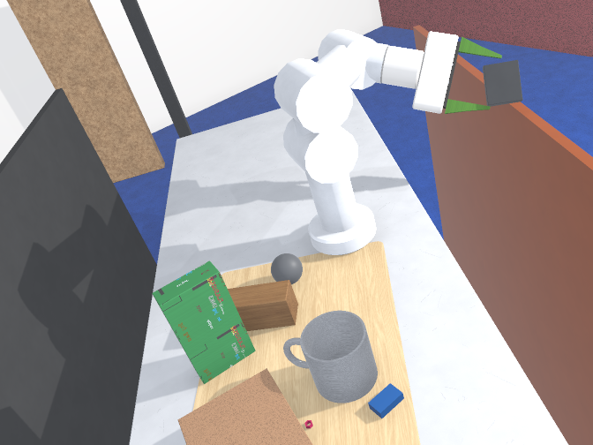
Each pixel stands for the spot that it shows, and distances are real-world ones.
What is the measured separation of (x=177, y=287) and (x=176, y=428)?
20.5 cm

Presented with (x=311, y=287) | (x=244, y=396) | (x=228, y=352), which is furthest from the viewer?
(x=311, y=287)

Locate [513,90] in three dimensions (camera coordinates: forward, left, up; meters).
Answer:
(1.008, -0.406, 0.247)

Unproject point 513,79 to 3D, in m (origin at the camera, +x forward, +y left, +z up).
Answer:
(1.007, -0.406, 0.269)

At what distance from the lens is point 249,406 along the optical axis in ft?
2.363

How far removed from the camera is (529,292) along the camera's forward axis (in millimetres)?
1262

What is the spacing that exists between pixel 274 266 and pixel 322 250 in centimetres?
11.0

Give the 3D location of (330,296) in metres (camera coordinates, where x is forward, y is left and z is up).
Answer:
(0.928, -0.058, -0.125)

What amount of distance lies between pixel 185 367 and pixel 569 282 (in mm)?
723

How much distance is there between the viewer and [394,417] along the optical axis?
0.707 metres

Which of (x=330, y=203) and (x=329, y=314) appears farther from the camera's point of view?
(x=330, y=203)

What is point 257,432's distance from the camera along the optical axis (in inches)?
26.96

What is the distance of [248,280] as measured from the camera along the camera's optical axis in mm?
1025

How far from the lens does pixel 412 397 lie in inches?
28.51

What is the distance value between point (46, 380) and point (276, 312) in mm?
521

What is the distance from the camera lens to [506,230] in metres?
1.300

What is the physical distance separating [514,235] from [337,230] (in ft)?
1.625

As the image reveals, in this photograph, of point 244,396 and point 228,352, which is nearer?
point 244,396

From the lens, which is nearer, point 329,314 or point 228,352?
point 329,314

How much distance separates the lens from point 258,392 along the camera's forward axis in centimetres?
73.5

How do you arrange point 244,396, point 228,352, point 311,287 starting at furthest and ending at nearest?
point 311,287 → point 228,352 → point 244,396

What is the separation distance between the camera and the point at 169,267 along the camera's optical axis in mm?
1130

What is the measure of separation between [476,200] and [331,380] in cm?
91.7
